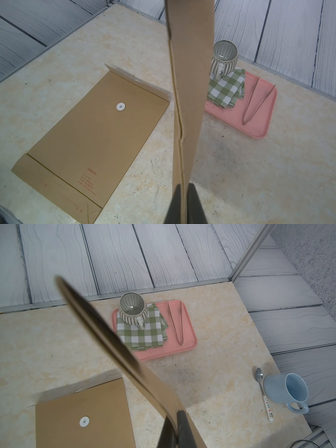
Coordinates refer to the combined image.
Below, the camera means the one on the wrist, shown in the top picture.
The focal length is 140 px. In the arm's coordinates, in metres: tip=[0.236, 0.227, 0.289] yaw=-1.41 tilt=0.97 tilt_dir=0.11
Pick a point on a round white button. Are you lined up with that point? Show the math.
Round white button: pixel (120, 106)
Going straight down, the gripper lands at: (186, 186)
Error right in the image ~ -0.177 m
Error up in the image ~ 0.201 m
Image right, in the arm's axes = (cos(yaw), sin(yaw)) = (cos(-1.41), sin(-1.41)) = (0.160, -0.987)
Image up, in the arm's axes = (-sin(yaw), cos(yaw)) = (0.987, 0.160)
Move = error right * image right + error up * image up = -0.177 * (0.160, -0.987) + 0.201 * (0.987, 0.160) = (0.170, 0.207) m
Target = tip + move = (0.236, 0.227) + (0.170, 0.207) = (0.406, 0.434) m
Length of the move = sqrt(0.170**2 + 0.207**2) = 0.268 m
Lined up (within 0.02 m)? 0.268 >= 0.02, so no
